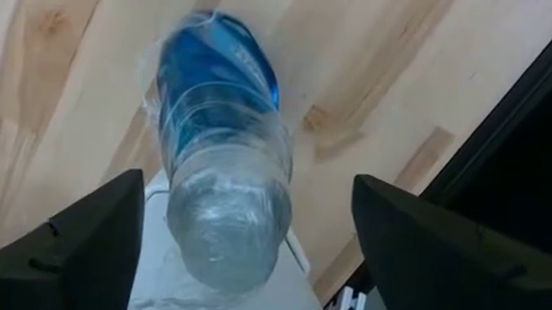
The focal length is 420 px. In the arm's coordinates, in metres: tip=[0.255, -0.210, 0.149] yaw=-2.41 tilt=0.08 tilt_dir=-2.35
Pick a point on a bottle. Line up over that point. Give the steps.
Bottle: at (221, 161)
Going straight down, the gripper lands at: (254, 189)
Offset right in the image ≈ -0.009 m
Offset up in the image ≈ 0.011 m
Image right, in the arm's axes = (cos(yaw), sin(yaw)) = (cos(-2.41), sin(-2.41)) = (-0.744, -0.668)
Image up, in the arm's axes = (-sin(yaw), cos(yaw)) = (0.668, -0.744)
Move = offset right × image right + offset up × image up = -0.009 × (-0.744, -0.668) + 0.011 × (0.668, -0.744) = (0.014, -0.002) m
Target = tip + move = (0.255, -0.210) + (0.014, -0.002) = (0.269, -0.212) m
Length of the move = √(0.014² + (-0.002)²) = 0.014 m
Lined up to begin with (within 0.02 m)? 0.014 < 0.02, so yes
